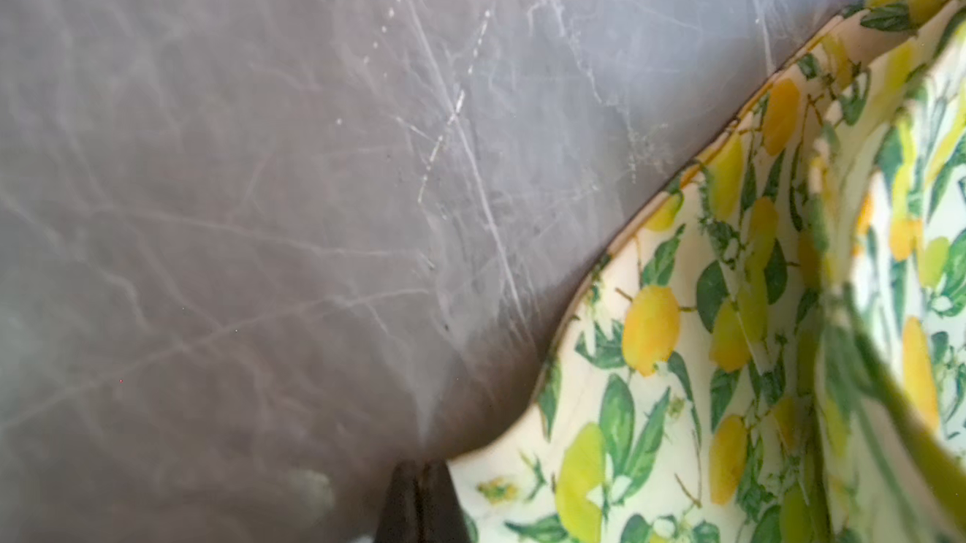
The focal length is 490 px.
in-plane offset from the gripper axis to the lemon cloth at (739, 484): 90 mm right, then 38 mm down
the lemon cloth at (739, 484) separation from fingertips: 101 mm
